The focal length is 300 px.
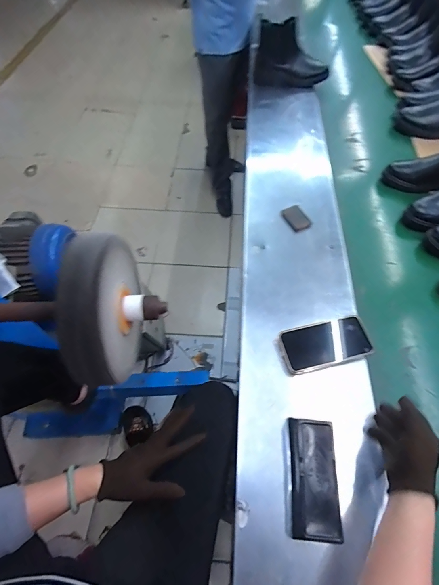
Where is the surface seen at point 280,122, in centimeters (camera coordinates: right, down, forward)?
(24.1, -67.3, 121.4)

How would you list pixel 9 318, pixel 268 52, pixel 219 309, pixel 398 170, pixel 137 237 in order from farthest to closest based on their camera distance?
1. pixel 137 237
2. pixel 219 309
3. pixel 268 52
4. pixel 398 170
5. pixel 9 318

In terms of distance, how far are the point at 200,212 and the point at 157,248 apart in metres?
0.339

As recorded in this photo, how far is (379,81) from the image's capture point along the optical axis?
4.080ft

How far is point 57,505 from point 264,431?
345 millimetres

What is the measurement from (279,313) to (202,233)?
122.2 centimetres

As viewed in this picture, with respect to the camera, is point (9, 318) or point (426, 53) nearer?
point (9, 318)

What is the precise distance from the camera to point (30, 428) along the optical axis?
1.132 m

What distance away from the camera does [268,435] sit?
554mm

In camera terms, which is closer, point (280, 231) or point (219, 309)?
point (280, 231)

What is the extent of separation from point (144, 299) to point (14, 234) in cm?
53.5

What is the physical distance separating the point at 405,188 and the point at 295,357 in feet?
2.075

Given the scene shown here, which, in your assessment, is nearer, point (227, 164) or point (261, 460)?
point (261, 460)

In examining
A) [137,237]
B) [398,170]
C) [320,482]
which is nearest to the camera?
[320,482]

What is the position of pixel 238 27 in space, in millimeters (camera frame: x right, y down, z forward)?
(87, -1219, 1431)

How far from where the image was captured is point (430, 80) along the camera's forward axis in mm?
1076

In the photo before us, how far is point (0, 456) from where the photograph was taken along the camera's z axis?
526mm

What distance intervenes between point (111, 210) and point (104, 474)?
5.364ft

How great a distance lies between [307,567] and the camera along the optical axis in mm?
392

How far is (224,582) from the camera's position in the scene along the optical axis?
0.391m

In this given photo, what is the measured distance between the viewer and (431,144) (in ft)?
3.302

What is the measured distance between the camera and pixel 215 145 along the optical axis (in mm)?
1848

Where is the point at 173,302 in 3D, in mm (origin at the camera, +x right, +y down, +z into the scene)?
(-229, 55, 1500)
